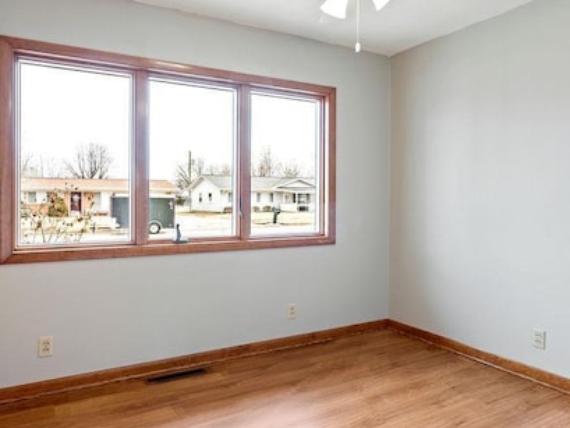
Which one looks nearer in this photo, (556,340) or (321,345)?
(556,340)

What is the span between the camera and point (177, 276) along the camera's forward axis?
3.18m

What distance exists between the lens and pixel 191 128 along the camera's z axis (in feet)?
10.9

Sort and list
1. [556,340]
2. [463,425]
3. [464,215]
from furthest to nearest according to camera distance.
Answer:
[464,215] > [556,340] > [463,425]

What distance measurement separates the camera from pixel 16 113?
8.80 feet

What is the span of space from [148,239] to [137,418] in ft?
3.88

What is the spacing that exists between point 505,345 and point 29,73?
3.75 m

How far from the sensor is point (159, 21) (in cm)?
304

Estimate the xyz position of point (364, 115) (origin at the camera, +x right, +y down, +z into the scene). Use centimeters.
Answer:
(73, -91, 404)

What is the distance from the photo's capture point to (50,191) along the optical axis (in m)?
2.84

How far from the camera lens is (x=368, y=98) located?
13.3ft

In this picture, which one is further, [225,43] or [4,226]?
[225,43]

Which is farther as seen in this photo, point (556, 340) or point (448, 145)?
point (448, 145)

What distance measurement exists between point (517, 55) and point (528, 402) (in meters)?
2.31

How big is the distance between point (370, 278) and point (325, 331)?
0.67 metres

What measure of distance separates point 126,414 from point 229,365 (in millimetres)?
893

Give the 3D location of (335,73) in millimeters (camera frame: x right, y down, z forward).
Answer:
(438, -1239, 3854)

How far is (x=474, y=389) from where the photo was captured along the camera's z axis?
2895 mm

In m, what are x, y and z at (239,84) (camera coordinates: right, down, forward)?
(-0.37, -1.03, 3.45)

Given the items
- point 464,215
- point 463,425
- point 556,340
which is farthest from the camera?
point 464,215

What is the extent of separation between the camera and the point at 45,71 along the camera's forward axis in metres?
2.79

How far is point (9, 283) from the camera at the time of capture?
8.61ft

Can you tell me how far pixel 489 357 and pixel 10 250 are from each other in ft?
11.1
